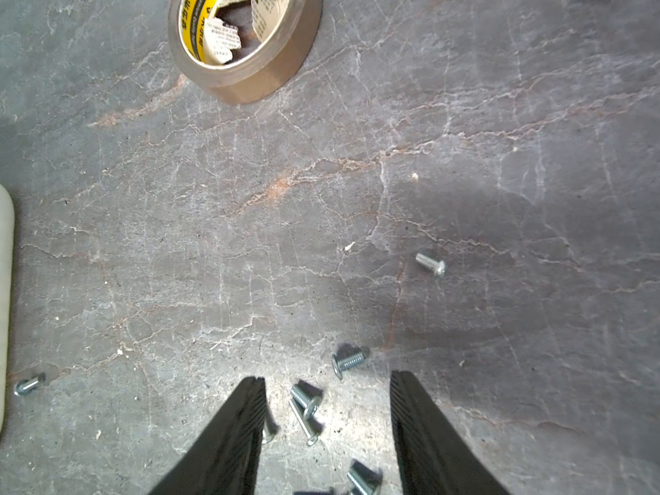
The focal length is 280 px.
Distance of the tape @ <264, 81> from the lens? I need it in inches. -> 6.4 in
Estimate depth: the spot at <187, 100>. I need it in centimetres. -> 19.3 cm
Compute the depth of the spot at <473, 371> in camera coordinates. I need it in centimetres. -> 12.8 cm
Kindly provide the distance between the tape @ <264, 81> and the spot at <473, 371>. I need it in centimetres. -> 18.2 cm
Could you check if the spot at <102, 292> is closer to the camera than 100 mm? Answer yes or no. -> no
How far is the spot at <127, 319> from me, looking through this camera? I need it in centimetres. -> 19.4 cm
